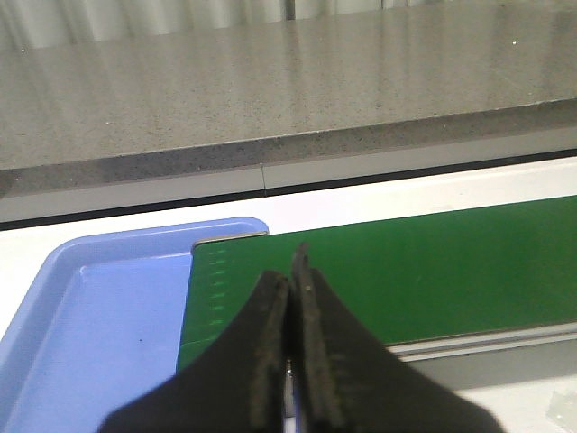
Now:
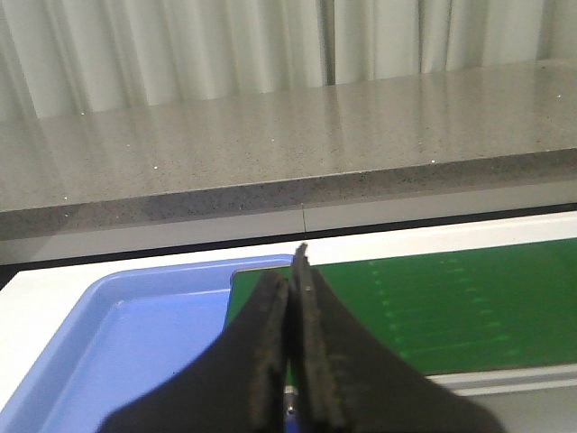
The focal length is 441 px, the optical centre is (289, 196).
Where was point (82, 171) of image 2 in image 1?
[29, 127]
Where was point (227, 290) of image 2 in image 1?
[187, 254]
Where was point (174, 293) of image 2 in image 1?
[136, 257]
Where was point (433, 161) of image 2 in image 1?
[388, 120]
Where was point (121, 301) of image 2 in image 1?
[83, 267]
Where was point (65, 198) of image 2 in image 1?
[14, 160]
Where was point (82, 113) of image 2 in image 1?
[22, 50]
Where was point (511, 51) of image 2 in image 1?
out of view
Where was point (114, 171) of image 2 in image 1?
[63, 127]
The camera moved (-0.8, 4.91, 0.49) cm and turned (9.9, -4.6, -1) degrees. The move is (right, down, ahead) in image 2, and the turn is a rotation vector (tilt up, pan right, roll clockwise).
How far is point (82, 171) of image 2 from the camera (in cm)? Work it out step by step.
Match in image 1: (29, 127)
Lens distortion: small
Without the rotation = (29, 127) rotated by (-9.9, 4.6, 1) degrees = (78, 201)
Shift in y = 201 - 171 = 30 px
Pixels from centre = 201 - 196 = 5 px
Depth = (focal length * move down - pixels from centre * move ahead) / shift = (441 * 4.91 - 5 * 0.49) / 30 = (2165.31 - 2.45) / 30 = 2162.86 / 30 = 72.1 cm
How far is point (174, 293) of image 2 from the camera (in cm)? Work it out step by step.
Match in image 1: (136, 257)
Lens distortion: small
Without the rotation = (136, 257) rotated by (-9.9, 4.6, 1) degrees = (168, 332)
Shift in y = 332 - 293 = 39 px
Pixels from centre = 332 - 196 = 136 px
Depth = (focal length * move down - pixels from centre * move ahead) / shift = (441 * 4.91 - 136 * 0.49) / 39 = (2165.31 - 66.64) / 39 = 2098.67 / 39 = 53.8 cm
